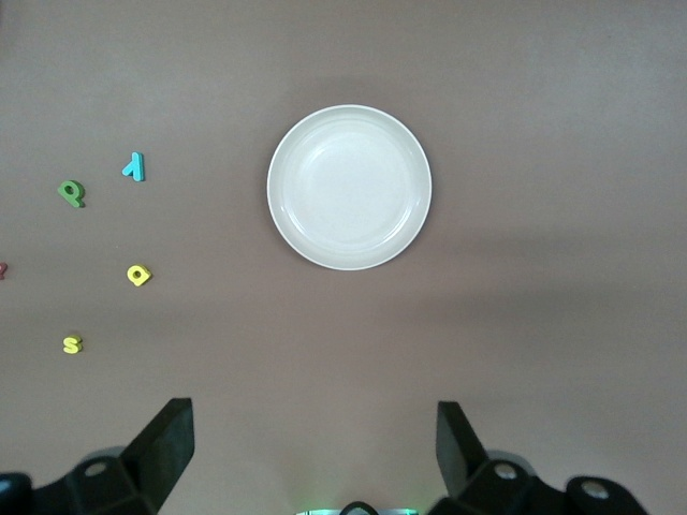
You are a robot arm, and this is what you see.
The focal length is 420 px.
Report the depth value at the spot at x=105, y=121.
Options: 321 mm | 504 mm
504 mm
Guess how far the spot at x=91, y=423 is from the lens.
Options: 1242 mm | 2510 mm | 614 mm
614 mm
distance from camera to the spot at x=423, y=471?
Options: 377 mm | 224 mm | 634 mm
634 mm
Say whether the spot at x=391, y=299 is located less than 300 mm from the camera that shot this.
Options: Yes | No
No
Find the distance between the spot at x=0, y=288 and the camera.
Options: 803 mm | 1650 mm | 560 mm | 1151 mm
560 mm
